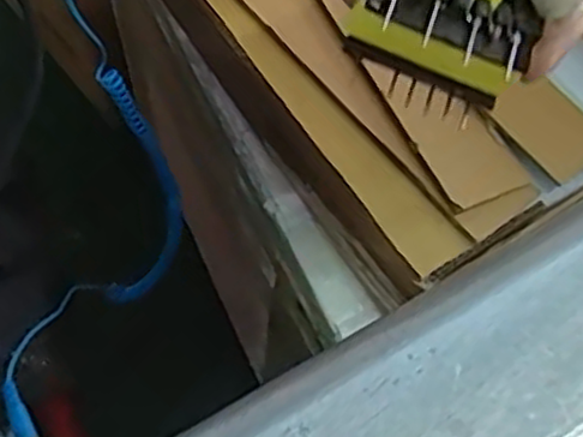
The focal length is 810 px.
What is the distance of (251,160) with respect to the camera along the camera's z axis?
0.453m

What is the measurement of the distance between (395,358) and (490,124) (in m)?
0.281

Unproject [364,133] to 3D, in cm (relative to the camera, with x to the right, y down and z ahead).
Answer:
(3.8, -4.5, 41.8)

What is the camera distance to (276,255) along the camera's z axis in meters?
0.472

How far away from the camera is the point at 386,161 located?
418 mm

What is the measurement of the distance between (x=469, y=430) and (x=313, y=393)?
30 mm

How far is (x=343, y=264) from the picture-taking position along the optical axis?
423mm

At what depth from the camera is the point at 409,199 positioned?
414 mm

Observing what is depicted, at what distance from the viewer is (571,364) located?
6.58 inches

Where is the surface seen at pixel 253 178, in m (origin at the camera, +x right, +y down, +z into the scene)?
(-0.021, -0.023, 0.452)

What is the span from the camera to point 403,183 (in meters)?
0.415

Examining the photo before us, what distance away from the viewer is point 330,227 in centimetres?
42.6

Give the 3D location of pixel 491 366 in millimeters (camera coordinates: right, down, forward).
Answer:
(40, 29, 166)

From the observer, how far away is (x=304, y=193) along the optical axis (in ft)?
1.419
